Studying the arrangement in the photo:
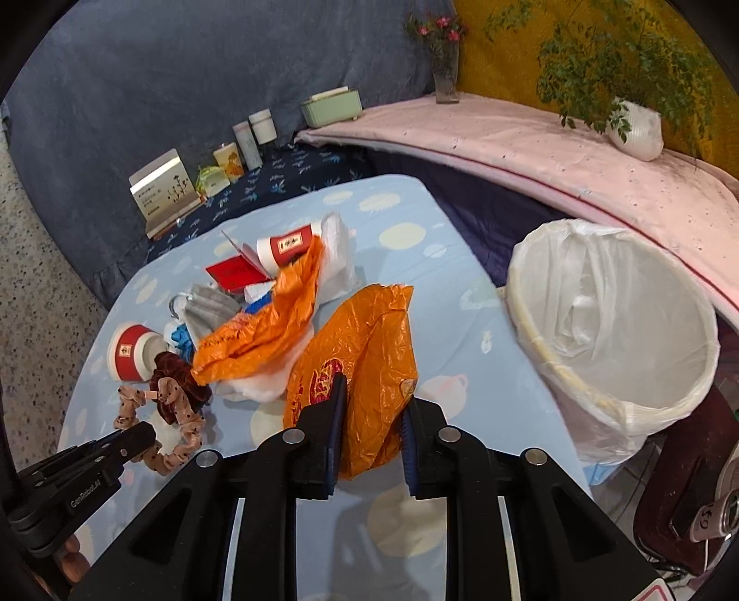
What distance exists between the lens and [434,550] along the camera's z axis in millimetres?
121

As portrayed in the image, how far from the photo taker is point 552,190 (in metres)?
0.314

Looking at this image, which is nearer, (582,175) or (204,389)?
(204,389)

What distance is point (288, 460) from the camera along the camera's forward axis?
0.067m

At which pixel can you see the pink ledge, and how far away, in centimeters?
(508, 138), 45.8 centimeters

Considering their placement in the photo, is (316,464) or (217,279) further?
(217,279)

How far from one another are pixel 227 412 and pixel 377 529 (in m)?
0.157

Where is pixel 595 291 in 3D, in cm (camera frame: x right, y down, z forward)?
(30.0, -2.6, 29.6)

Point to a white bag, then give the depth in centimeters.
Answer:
(614,323), 29.7 centimeters

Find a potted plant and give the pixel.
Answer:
(635,129)

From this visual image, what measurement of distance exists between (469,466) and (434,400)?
0.131 metres

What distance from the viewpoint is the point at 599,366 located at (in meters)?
0.331

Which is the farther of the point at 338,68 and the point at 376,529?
the point at 338,68

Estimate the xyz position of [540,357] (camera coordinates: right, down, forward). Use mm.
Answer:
(121, 33, 177)

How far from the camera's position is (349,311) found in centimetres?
14.1

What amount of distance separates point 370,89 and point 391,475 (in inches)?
49.89

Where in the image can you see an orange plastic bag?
(364, 364)

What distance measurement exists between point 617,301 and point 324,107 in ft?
3.128

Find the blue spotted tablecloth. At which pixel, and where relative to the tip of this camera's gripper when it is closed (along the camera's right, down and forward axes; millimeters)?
(462, 258), offset (92, -91, 153)

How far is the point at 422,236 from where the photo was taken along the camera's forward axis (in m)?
0.319

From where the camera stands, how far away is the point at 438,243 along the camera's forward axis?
305 millimetres

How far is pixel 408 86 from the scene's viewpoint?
963 millimetres
